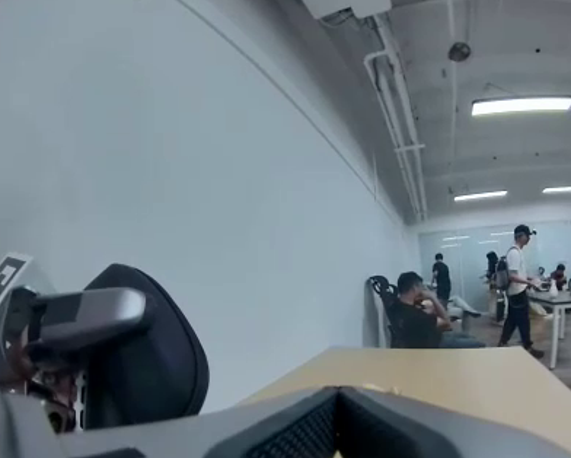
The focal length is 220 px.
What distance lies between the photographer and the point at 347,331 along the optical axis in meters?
1.314

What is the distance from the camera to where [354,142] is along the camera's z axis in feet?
6.986

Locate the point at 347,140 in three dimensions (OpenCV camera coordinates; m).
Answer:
(0.528, -0.818, 1.938)

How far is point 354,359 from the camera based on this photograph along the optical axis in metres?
0.834

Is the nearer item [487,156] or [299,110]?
[299,110]

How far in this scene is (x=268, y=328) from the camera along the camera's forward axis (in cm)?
79.0

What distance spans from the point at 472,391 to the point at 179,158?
3.588 feet

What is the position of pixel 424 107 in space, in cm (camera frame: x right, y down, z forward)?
(179.3, -179.5, 256.4)

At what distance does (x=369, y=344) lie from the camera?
5.269 feet

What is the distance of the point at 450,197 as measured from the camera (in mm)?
3949

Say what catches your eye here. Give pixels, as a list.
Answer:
- case (150, 352)

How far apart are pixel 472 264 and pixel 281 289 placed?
455.5 cm

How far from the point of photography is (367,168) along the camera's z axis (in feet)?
7.651

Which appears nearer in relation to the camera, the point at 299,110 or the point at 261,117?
the point at 261,117

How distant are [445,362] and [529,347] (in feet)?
8.674

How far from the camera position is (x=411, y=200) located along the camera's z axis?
3.628m

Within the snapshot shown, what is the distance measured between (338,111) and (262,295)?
1792mm

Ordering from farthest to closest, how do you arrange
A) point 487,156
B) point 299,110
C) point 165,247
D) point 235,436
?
point 487,156 > point 299,110 > point 165,247 > point 235,436
